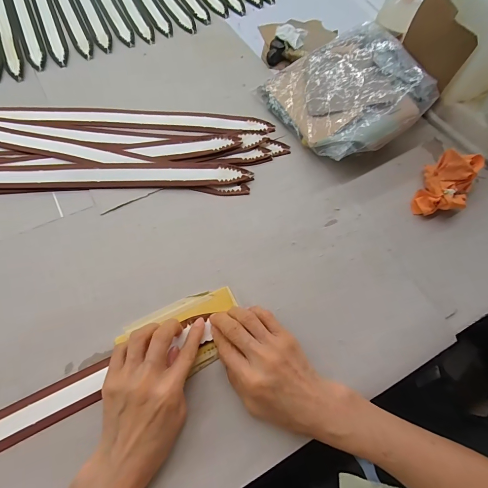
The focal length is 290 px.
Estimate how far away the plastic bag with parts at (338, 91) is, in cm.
46.6
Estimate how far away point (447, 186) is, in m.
0.38
